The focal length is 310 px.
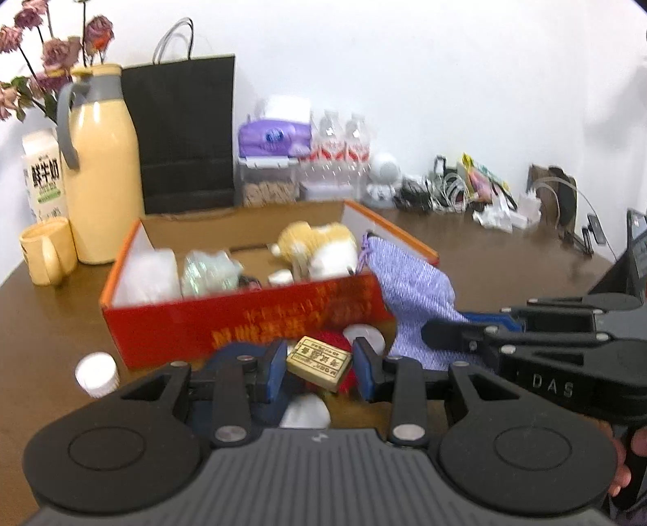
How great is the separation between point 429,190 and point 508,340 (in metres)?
0.71

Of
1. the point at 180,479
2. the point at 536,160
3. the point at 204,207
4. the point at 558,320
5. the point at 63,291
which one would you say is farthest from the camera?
the point at 536,160

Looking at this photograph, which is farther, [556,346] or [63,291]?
[63,291]

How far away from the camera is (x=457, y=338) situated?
0.539ft

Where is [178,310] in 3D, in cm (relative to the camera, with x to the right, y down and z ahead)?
(-11.3, 3.7, 21.6)

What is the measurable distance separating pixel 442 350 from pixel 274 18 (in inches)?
28.23

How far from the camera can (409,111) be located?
2.372 ft

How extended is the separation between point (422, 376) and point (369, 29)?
2.614ft

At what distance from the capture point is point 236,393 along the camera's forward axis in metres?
0.08

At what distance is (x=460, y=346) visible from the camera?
0.16 metres

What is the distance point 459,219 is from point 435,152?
0.23 m

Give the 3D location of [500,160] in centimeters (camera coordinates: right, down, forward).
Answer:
(62.3, -36.3, 89.8)

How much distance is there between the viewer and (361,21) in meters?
0.57

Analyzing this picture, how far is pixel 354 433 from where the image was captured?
5.9 cm

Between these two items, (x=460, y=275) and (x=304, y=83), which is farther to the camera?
(x=304, y=83)

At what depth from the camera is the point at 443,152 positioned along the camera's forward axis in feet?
2.67

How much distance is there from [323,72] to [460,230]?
0.48m

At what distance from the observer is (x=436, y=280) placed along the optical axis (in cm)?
20.9

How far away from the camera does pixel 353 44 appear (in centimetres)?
59.7

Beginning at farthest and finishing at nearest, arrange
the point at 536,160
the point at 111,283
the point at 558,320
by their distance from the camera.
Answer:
the point at 536,160 → the point at 111,283 → the point at 558,320

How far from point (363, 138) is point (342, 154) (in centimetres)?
7.1

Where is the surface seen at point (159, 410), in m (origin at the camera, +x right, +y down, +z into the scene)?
(-0.041, 0.036, 0.061)

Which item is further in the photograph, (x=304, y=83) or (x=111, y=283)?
(x=304, y=83)
